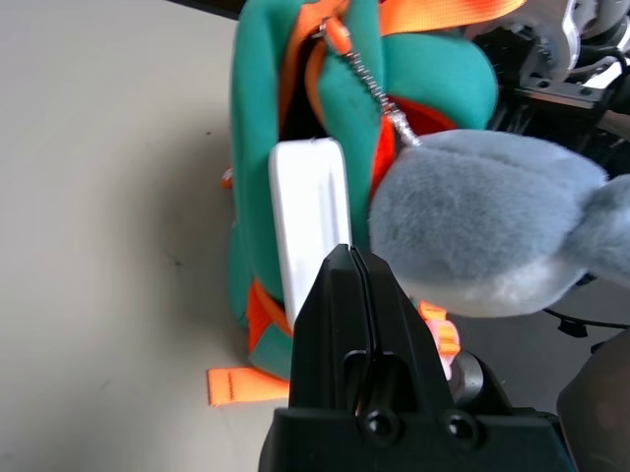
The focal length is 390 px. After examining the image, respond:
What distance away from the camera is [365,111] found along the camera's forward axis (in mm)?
160

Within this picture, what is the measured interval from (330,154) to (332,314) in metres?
0.087

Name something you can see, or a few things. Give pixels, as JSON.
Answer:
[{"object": "white pencil case", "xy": [310, 211]}]

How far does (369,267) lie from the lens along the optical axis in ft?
0.341

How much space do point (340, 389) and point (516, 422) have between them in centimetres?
3.0

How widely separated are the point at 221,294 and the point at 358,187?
198mm

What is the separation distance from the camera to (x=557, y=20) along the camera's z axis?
207mm

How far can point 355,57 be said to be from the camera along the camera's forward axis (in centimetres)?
16.0

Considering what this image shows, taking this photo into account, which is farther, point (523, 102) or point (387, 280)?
point (523, 102)

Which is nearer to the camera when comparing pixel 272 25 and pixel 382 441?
pixel 382 441

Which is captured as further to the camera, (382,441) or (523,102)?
(523,102)

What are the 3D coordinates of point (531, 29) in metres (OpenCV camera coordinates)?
(0.119, -0.116, 0.213)

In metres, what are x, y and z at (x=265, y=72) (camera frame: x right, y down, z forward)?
(-0.022, -0.073, 0.169)

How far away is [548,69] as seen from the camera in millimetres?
223

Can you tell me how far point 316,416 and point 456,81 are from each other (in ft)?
0.524

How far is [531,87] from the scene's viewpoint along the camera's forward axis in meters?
0.219

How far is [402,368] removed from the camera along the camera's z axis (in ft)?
0.259

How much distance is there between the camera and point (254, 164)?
0.546ft
